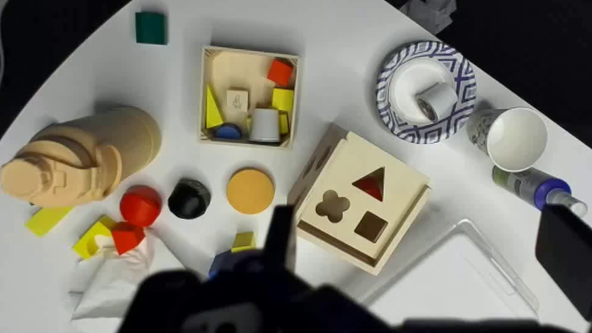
larger camera distance the point at (504, 187) or the bottle at (131, 139) ... the point at (504, 187)
the box at (457, 279) depth ... 63.0 centimetres
the point at (115, 9) vs the point at (485, 315) closest ... the point at (485, 315)
the point at (233, 33) camera distance ... 66.5 centimetres
camera-nearest of the point at (26, 155) and the point at (385, 44) ... the point at (26, 155)
